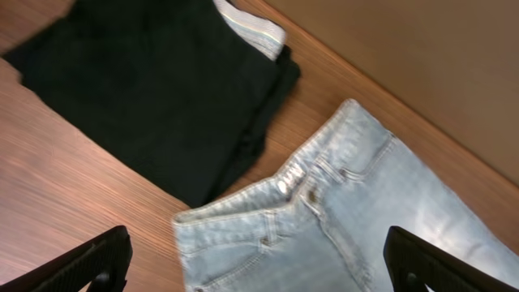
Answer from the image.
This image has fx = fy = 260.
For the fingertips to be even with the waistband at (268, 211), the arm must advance 0.18 meters.
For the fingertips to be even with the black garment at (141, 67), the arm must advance 0.26 meters.
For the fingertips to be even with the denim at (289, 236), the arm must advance 0.18 meters.
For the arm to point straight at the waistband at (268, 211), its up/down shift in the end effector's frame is 0.13 meters down.
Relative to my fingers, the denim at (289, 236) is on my right.
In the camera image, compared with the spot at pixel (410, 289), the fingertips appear higher.
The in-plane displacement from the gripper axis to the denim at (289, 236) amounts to 0.04 meters right and 0.18 meters down.
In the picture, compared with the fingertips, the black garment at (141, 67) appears higher.
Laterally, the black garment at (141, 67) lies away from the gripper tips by 0.15 meters left.
